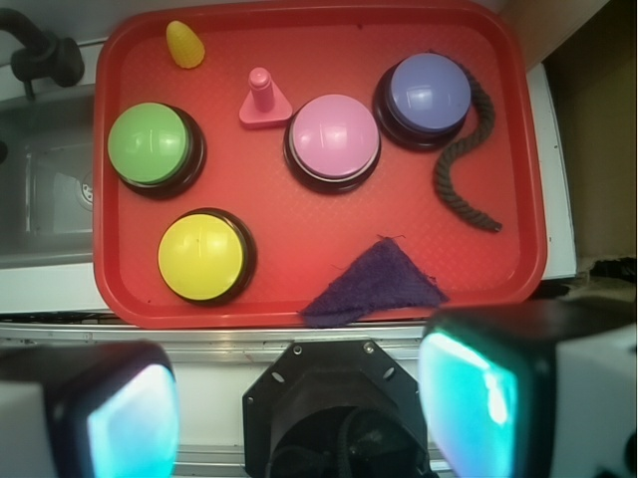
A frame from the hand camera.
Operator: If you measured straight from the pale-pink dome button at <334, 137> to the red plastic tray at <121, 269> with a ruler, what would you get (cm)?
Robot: approx. 22.2 cm
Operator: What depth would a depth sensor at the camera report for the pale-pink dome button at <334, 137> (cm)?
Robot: approx. 26.8 cm
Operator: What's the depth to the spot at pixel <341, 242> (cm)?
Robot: approx. 29.3 cm
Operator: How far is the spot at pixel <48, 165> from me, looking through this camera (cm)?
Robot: approx. 30.6 cm
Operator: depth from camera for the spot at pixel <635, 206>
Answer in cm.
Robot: approx. 24.3 cm
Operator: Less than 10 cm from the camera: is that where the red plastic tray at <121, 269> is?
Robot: no
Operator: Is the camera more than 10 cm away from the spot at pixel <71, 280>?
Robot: yes
